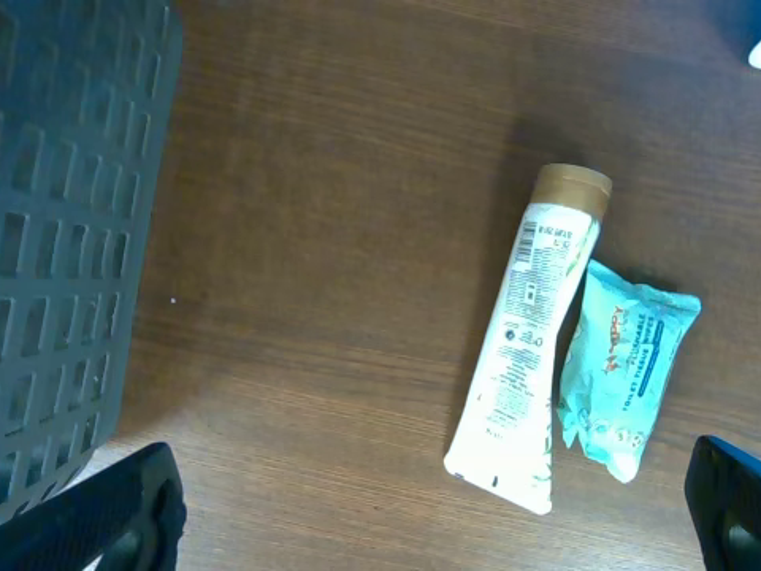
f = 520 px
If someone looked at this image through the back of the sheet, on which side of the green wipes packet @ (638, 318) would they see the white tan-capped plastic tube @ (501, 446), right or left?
right
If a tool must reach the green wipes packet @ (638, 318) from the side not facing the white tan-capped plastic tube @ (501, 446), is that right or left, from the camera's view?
right
